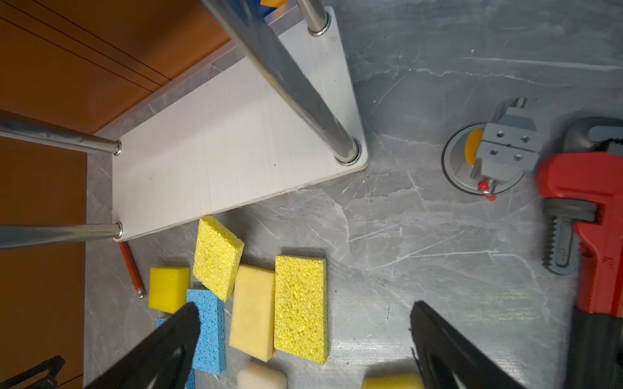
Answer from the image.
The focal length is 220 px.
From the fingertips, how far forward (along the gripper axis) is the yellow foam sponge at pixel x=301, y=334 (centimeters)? 12.0 cm ahead.
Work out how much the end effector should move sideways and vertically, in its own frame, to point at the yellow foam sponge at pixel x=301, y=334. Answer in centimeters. It's 0.1 cm to the left and 21.2 cm down.
